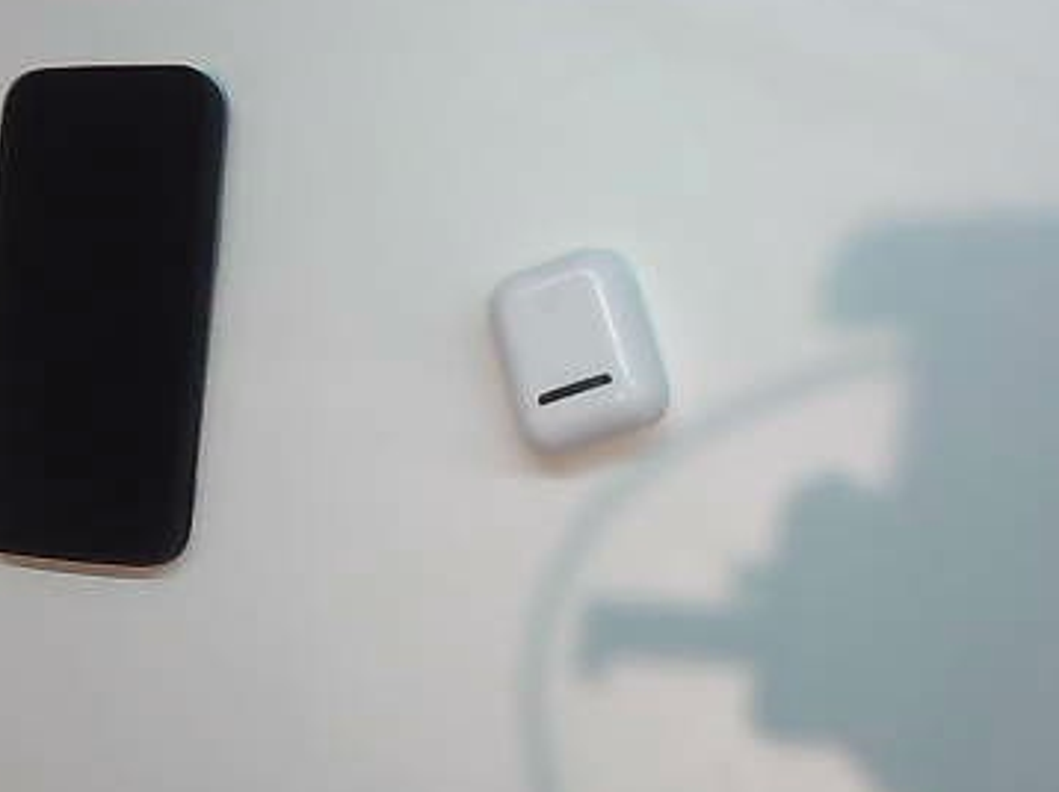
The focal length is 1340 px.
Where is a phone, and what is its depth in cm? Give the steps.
Location: (105, 217)
Edges: (76, 559), (118, 67)
Size in pixels = √((118 − 76)² + (559 − 67)²) = 494 px
Actual size ≈ 16.3 cm
Depth = focal length × actual size ÷ size in pixels = 1340 × 16.3 ÷ 494 = 44.2 cm
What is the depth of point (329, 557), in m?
0.421
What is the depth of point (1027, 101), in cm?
36.3
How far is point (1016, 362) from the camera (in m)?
0.360
